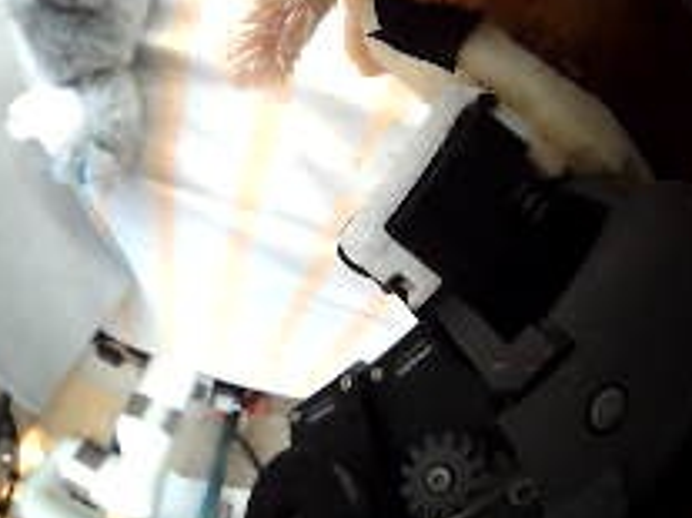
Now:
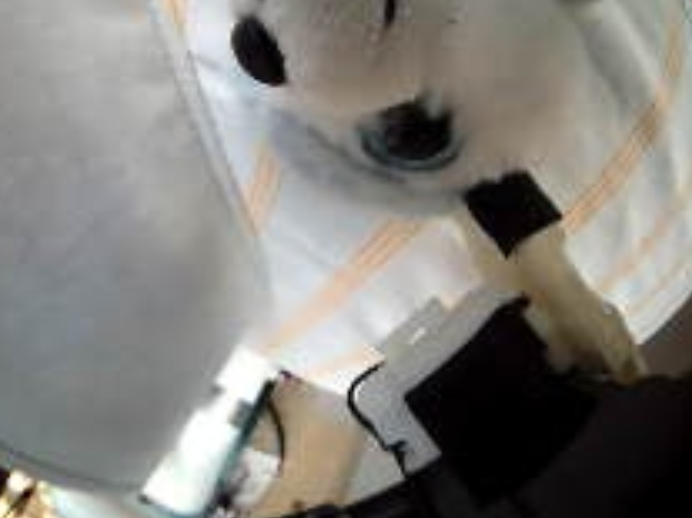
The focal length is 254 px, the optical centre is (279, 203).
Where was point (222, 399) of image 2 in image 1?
[152, 408]
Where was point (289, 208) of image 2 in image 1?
[115, 211]
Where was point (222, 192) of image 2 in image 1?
[82, 208]
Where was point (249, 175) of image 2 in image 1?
[94, 196]
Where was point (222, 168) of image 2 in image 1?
[81, 195]
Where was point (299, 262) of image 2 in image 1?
[136, 248]
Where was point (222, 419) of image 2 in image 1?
[153, 424]
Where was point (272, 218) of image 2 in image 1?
[112, 220]
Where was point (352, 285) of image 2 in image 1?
[168, 256]
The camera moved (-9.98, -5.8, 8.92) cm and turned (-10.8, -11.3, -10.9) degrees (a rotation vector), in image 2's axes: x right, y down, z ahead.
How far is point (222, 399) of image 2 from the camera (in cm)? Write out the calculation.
Same point in image 1: (152, 408)
Lens distortion: too large to triangulate
Depth by eye: about 28.7 cm
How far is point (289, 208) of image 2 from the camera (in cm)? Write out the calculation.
Same point in image 1: (115, 211)
Lens distortion: too large to triangulate
Depth by eye: about 12.6 cm
